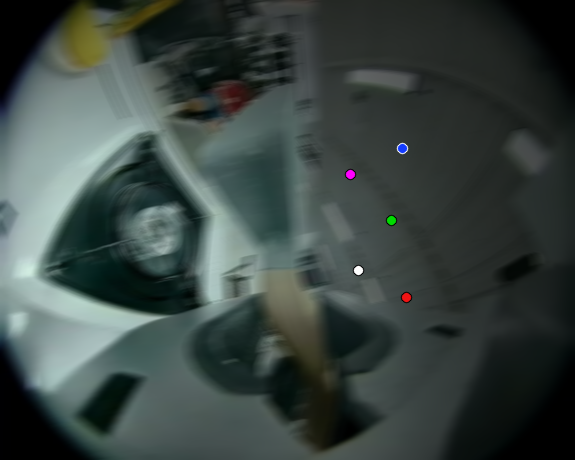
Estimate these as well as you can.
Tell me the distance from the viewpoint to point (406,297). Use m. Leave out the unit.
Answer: 2.0
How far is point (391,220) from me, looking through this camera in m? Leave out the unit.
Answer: 1.8
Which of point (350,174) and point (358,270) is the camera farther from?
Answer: point (358,270)
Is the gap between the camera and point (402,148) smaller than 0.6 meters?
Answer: No.
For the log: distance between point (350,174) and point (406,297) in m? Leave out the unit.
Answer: 2.9
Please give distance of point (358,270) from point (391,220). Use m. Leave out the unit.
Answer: 2.0
